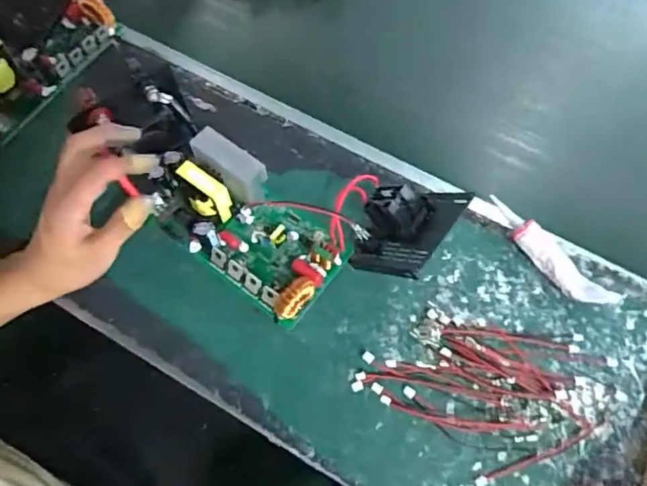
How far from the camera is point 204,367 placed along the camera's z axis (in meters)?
0.436

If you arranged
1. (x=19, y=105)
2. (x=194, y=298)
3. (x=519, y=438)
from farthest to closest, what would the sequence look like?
(x=19, y=105)
(x=194, y=298)
(x=519, y=438)

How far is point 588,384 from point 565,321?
0.182 ft

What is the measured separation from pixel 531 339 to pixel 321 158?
0.262 meters

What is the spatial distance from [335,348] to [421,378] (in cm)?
7.6

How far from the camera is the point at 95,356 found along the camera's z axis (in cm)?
65.0

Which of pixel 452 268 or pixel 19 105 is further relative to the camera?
pixel 19 105

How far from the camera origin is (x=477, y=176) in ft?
3.354

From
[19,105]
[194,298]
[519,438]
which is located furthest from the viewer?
[19,105]

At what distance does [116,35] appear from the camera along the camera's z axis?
1.906ft

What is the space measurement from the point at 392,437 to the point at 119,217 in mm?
283

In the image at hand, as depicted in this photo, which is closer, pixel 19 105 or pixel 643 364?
pixel 643 364

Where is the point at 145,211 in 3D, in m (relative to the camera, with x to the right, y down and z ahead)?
(-0.146, -0.026, 0.418)

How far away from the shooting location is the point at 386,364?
16.98 inches

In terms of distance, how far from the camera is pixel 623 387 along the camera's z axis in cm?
43.0

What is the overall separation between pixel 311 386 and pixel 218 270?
0.132m

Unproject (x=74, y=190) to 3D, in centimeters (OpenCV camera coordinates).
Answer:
(-19.6, -4.1, 40.1)

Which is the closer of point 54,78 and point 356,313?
point 356,313

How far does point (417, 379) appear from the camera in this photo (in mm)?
428

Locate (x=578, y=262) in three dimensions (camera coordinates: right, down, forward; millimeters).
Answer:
(240, 18, 482)

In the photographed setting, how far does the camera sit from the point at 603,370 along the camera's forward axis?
0.435 metres

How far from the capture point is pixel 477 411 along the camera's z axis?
0.420 metres

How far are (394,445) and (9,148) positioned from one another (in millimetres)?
481
